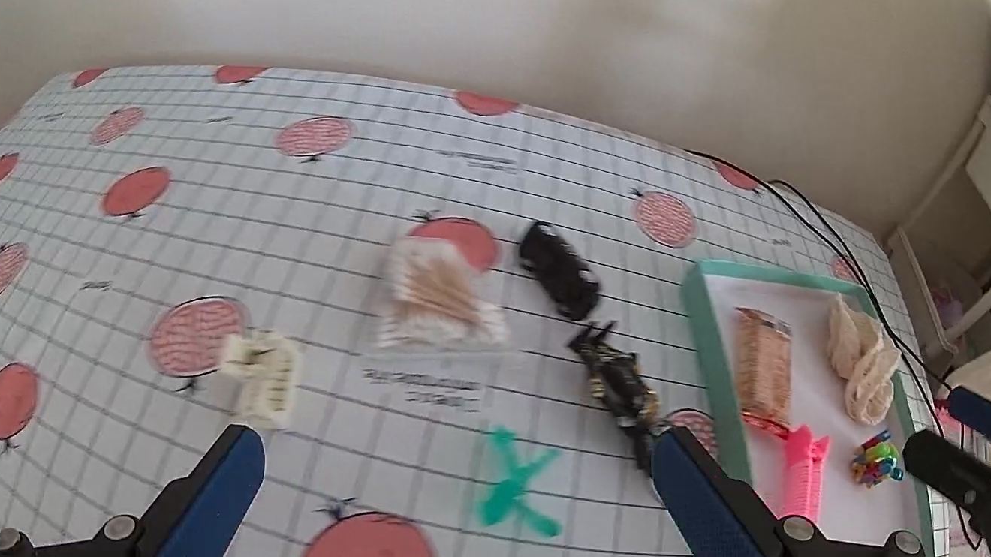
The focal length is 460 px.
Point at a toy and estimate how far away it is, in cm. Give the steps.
Pixel: (546, 254)
Opposite edges: (527, 231), (590, 311)
Size in the image = sqrt((590 - 527)^2 + (311 - 231)^2) = 102 px
True size: about 7.1 cm
Distance from the camera = focal length * true size / size in the image = 460 * 7.1 / 102 = 32.0 cm
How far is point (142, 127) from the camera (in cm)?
39.2
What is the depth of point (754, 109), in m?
0.44
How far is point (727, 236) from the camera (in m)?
0.38
